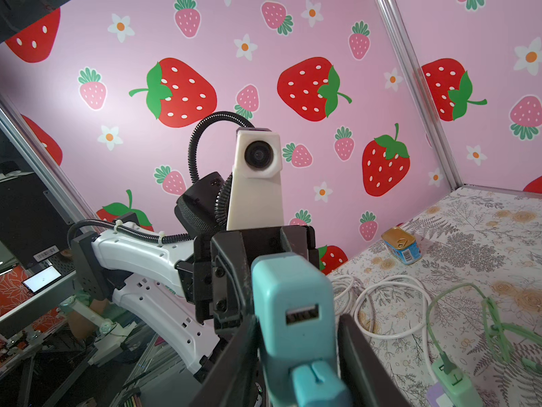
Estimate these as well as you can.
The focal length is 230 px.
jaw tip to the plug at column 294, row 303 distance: 27 mm
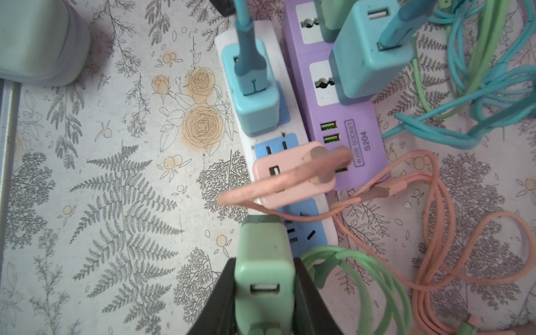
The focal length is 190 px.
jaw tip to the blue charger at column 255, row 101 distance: 82 mm
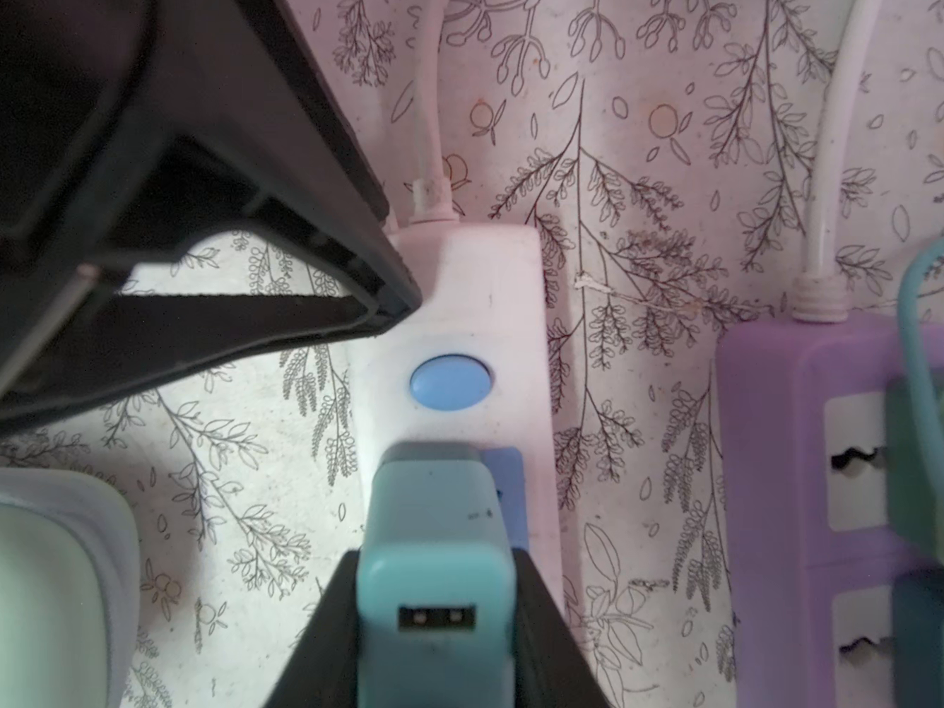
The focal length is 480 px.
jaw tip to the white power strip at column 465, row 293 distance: 59 mm
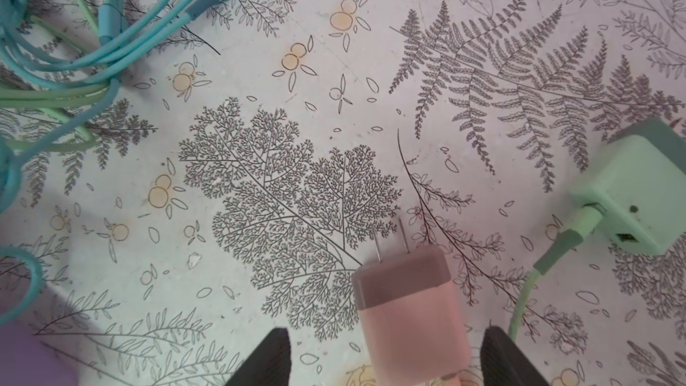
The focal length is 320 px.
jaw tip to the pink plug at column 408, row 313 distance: 38 mm
